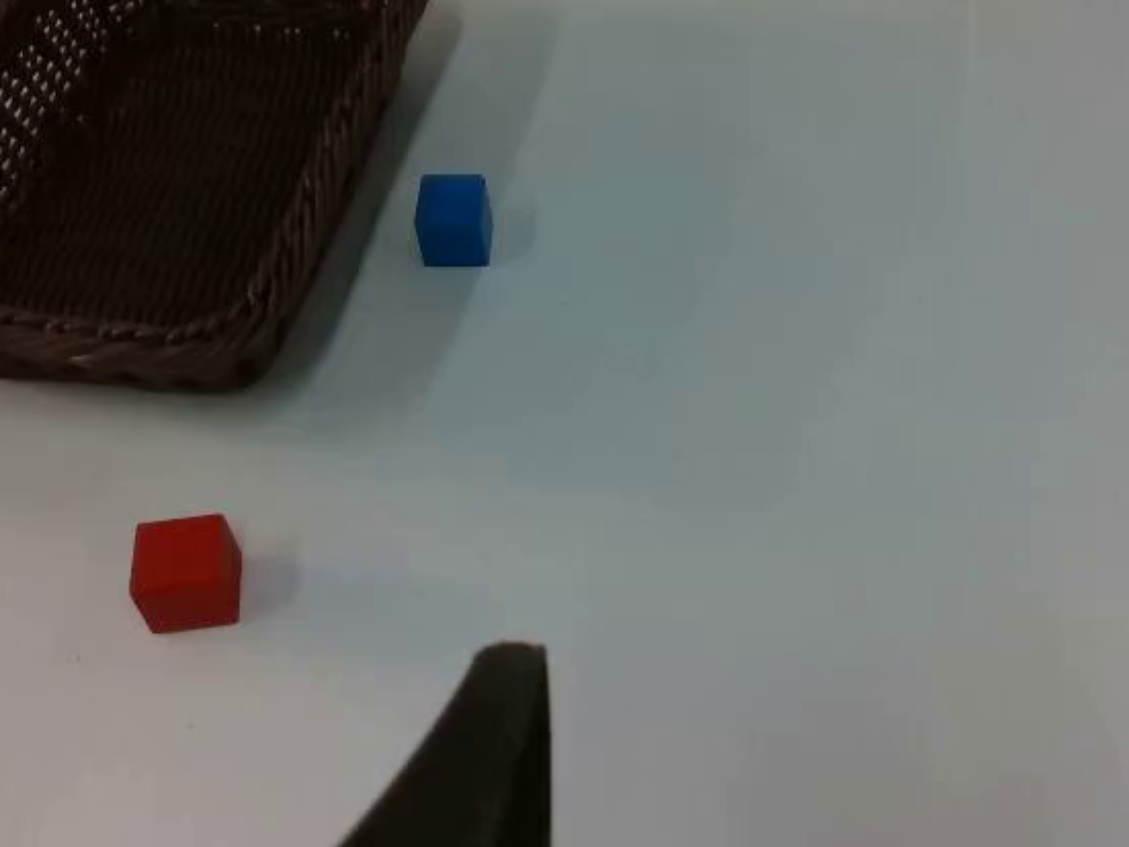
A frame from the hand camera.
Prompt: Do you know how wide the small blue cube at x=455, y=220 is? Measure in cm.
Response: 3.4

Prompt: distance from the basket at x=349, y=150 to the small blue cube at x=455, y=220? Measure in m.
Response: 0.053

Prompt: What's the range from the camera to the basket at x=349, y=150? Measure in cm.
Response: 52.7

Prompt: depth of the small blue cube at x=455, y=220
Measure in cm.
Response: 52.7

